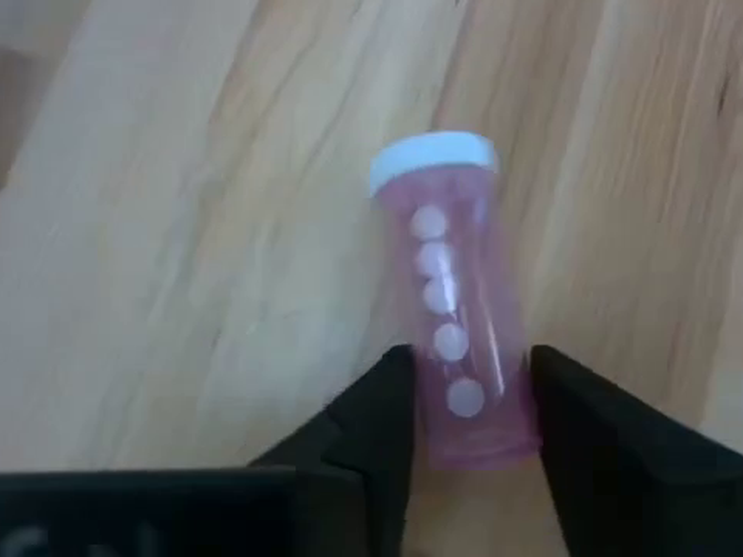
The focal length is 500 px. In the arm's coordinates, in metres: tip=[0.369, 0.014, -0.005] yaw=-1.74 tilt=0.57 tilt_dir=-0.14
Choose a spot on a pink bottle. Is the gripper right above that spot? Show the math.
Pink bottle: at (454, 317)
Going straight down, the gripper lands at: (471, 370)
Error right in the picture ≈ -0.004 m
Error up in the picture ≈ 0.010 m
Picture right, in the arm's axes = (cos(yaw), sin(yaw)) = (cos(-1.74), sin(-1.74)) = (-0.168, -0.986)
Picture up, in the arm's axes = (-sin(yaw), cos(yaw)) = (0.986, -0.168)
Move = error right × picture right + error up × picture up = -0.004 × (-0.168, -0.986) + 0.010 × (0.986, -0.168) = (0.011, 0.002) m
Target = tip + move = (0.369, 0.014) + (0.011, 0.002) = (0.380, 0.016) m
Distance to move = √(0.011² + 0.002²) = 0.011 m
Lined up (within 0.02 m)? 0.011 < 0.02, so yes
